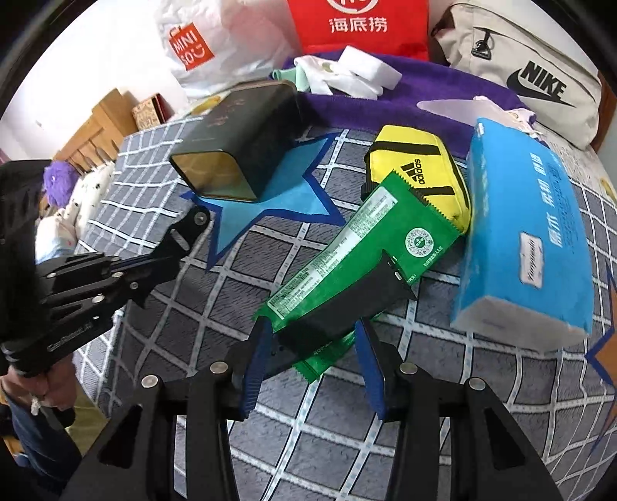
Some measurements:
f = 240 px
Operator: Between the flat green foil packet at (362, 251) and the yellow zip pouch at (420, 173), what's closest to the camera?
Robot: The flat green foil packet is nearer.
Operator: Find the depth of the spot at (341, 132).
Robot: The camera is 215 millimeters from the spot at (341, 132).
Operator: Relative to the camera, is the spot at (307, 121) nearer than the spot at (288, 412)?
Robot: Nope.
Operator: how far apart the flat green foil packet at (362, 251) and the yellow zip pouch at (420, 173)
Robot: Close to 86 millimeters.
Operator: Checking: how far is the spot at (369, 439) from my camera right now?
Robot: Approximately 106 millimeters.
